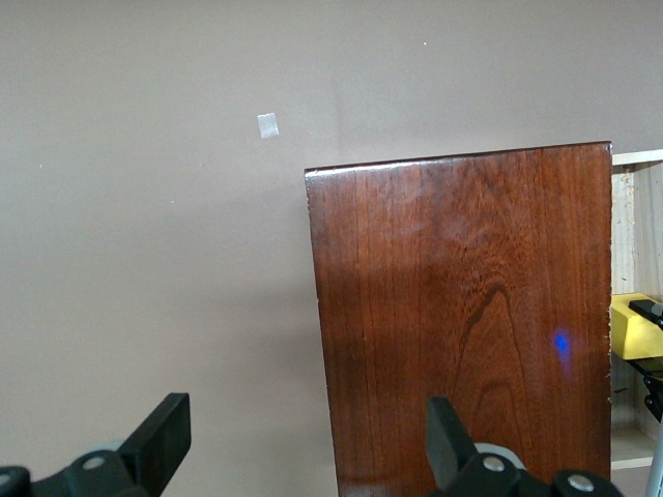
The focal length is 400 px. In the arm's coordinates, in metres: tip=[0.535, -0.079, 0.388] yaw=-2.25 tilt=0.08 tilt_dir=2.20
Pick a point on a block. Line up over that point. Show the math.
Block: pixel (627, 324)
Where the gripper would land: (327, 288)
Gap right in the image: about 0.284 m
Gap up in the image: about -0.047 m
Image right, in the arm's axes = (cos(yaw), sin(yaw)) = (cos(-2.25), sin(-2.25)) = (-0.628, -0.778)
Image up, in the arm's axes = (-sin(yaw), cos(yaw)) = (0.778, -0.628)
Move = gap right * image right + gap up * image up = 0.284 * (-0.628, -0.778) + (-0.047) * (0.778, -0.628) = (-0.215, -0.191) m
Goal = tip + move = (0.535, -0.079) + (-0.215, -0.191) = (0.320, -0.270) m
Length of the move = sqrt((-0.215)^2 + (-0.191)^2) = 0.288 m
Lined up already (within 0.02 m)? 0.288 >= 0.02, so no
